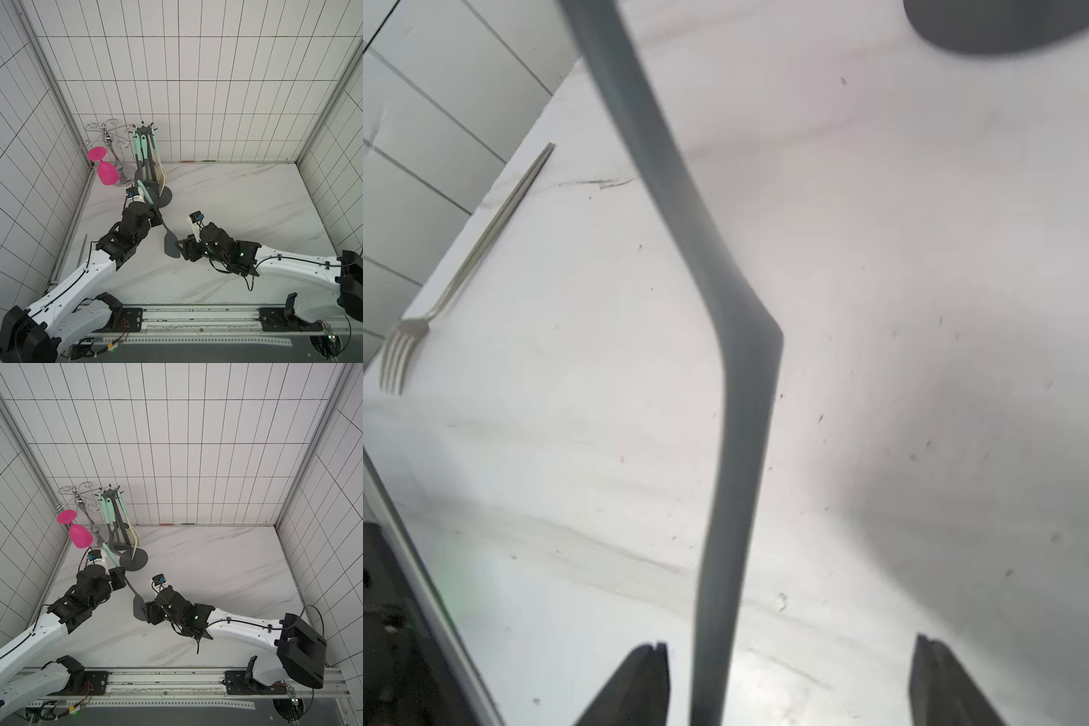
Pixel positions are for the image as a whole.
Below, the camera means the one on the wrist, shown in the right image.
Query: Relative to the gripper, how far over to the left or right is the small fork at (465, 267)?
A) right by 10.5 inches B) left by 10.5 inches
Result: B) left by 10.5 inches
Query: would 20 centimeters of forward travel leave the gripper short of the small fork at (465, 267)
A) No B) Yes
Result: B) Yes
